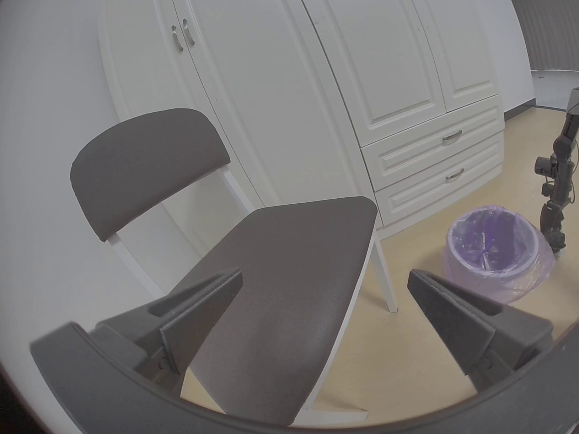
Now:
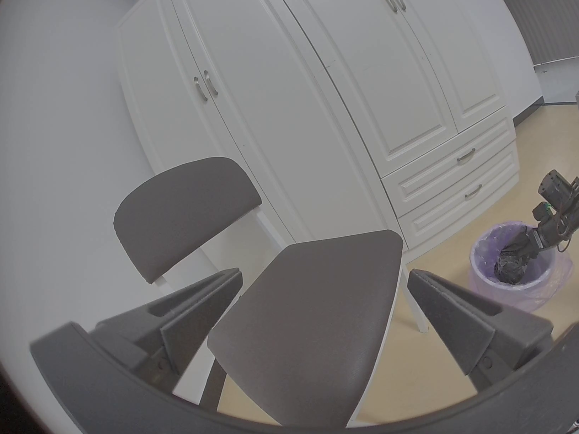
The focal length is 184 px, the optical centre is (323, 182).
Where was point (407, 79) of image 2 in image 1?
[400, 47]
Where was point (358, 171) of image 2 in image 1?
[337, 137]
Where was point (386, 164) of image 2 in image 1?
[368, 133]
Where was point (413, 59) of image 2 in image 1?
[409, 28]
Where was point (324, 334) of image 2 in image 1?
[278, 305]
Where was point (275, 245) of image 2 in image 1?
[242, 208]
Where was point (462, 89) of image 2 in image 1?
[456, 68]
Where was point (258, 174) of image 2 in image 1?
[230, 131]
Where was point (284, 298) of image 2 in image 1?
[242, 262]
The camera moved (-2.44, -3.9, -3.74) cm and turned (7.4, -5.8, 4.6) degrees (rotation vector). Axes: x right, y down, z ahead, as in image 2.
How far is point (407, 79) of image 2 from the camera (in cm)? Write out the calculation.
Same point in image 1: (400, 47)
Lens distortion: too large to triangulate
Estimated depth ≈ 59.4 cm
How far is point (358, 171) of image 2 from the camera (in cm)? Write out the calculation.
Same point in image 1: (337, 137)
Lens distortion: small
With the camera's turn undone = (337, 137) rotated by (-7.4, 5.8, -4.6) degrees = (353, 159)
Shift in y = 159 - 171 = -12 px
Pixels from centre = 159 - 182 = -23 px
Depth = (focal length · move down - pixels from centre · move ahead) / shift = (184 · (-3.9) - (-23) · (-3.74)) / (-12) = (-717.6 - 86.02) / (-12) = -803.62 / (-12) = 67.0 cm
